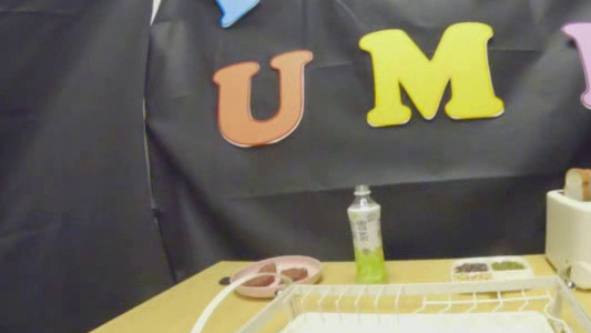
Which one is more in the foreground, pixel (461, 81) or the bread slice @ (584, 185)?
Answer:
the bread slice @ (584, 185)
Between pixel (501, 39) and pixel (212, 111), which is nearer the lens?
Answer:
pixel (501, 39)
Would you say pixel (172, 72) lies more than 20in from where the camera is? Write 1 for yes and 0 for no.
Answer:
1
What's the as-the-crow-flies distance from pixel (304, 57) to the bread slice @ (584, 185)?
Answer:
roughly 31.6in
